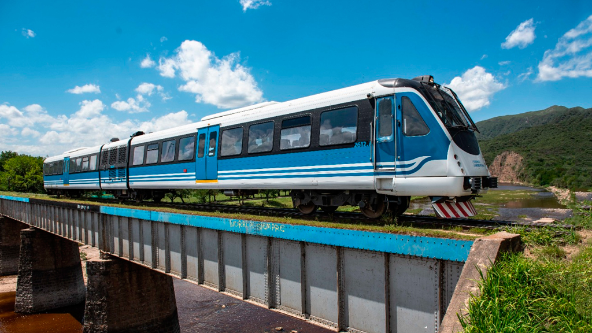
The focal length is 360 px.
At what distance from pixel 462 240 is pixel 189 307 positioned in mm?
24923

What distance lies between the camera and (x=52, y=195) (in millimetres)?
33281

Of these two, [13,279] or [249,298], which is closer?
[249,298]

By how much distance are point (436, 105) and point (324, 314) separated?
504cm

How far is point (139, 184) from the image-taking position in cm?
1716

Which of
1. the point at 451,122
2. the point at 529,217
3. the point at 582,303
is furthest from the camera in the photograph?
the point at 529,217

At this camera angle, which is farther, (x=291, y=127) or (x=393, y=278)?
(x=291, y=127)

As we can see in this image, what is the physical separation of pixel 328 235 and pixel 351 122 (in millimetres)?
3006

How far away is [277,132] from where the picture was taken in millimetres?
10578

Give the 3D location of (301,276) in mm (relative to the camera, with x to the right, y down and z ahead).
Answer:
(119, 2380, 7887)

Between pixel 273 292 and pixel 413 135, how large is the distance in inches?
189

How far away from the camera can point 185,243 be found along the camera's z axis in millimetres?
11555

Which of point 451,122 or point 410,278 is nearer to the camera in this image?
point 410,278

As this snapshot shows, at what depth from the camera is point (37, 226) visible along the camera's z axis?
2459 cm

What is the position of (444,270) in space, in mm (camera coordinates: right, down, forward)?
(2395, 1676, 5895)

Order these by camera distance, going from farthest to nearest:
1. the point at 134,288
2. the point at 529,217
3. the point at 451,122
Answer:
the point at 529,217 → the point at 134,288 → the point at 451,122

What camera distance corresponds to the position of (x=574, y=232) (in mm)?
5980

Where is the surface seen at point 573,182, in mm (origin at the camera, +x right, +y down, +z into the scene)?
(34091, 1955, 44875)

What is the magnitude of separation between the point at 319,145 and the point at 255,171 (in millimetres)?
2573

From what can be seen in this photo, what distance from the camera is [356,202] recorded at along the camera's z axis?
9.29 m

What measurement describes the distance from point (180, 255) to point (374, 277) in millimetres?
7184

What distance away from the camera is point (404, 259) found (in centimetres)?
633

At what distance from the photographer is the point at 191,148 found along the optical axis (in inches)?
545
